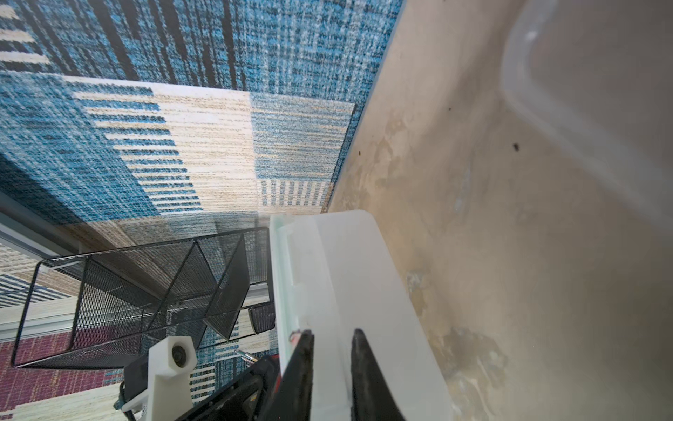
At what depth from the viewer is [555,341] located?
0.085 meters

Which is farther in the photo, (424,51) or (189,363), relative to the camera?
(189,363)

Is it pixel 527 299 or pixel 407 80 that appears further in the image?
pixel 407 80

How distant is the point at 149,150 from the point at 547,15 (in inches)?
13.41

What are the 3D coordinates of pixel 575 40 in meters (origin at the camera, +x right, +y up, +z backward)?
(0.077, 0.050, -0.075)

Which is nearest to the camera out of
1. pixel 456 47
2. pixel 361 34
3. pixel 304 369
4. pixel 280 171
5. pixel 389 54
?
pixel 304 369

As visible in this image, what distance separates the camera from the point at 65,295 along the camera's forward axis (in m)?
0.515

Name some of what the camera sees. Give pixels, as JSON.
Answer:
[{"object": "lid", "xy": [346, 262]}]

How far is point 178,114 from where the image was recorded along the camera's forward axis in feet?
0.789

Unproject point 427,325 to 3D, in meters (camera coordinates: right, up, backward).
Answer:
(0.061, -0.070, -0.153)

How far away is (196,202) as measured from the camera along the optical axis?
36.5 cm

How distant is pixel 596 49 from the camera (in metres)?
0.071

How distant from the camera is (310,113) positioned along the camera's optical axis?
0.874 feet

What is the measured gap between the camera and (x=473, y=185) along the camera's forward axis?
0.374 feet

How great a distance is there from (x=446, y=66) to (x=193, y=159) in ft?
0.943

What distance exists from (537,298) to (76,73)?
0.335 meters

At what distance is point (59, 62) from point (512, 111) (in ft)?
1.014

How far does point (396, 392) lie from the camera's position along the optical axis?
0.064 m
